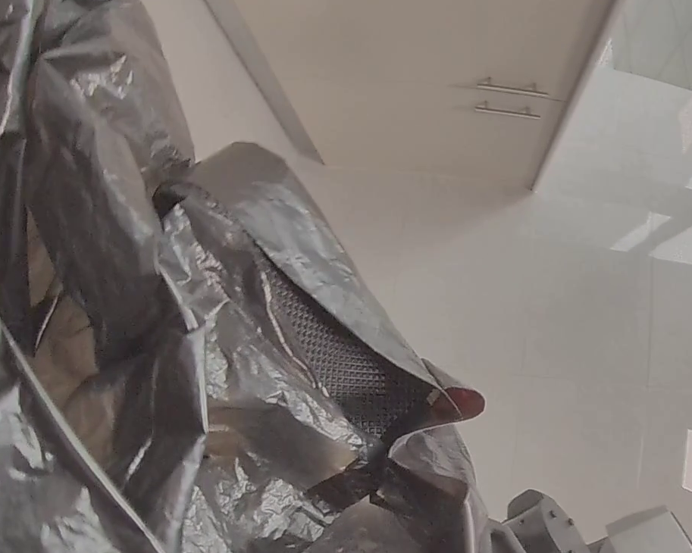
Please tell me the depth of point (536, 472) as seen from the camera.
90.6 cm
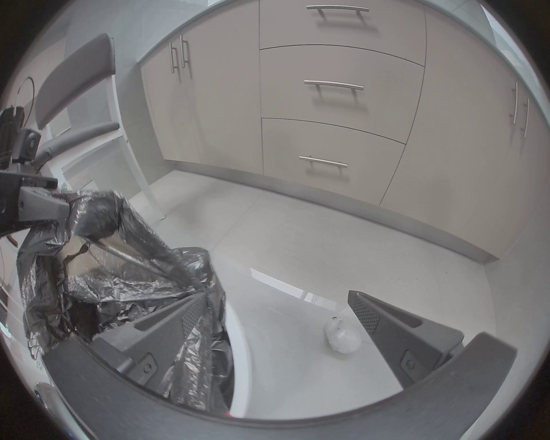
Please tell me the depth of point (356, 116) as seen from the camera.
31.8 cm
